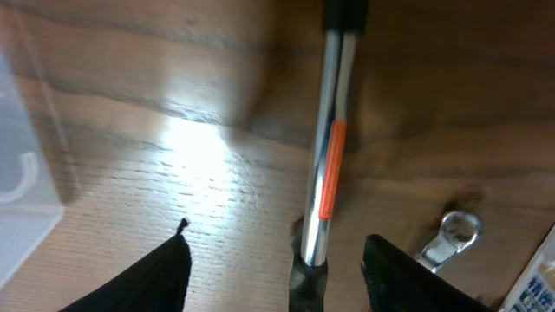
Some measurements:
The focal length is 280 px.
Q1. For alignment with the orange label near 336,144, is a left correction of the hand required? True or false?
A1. false

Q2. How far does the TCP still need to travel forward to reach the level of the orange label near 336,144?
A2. 8 mm

